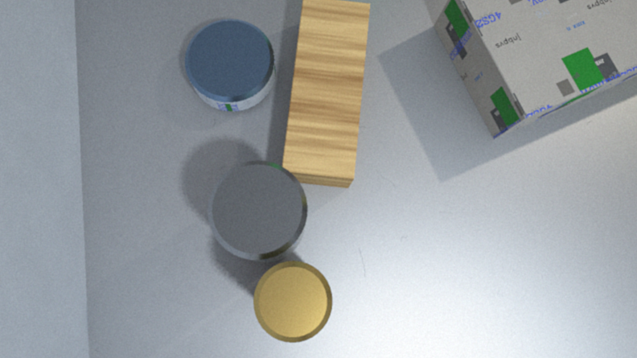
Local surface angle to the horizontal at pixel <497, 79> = 90 deg
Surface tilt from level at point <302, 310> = 0 deg
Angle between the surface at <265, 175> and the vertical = 90 deg
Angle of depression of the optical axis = 79 deg
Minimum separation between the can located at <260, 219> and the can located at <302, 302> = 6 mm
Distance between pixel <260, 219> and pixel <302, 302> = 70 mm
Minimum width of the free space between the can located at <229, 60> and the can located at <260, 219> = 76 mm
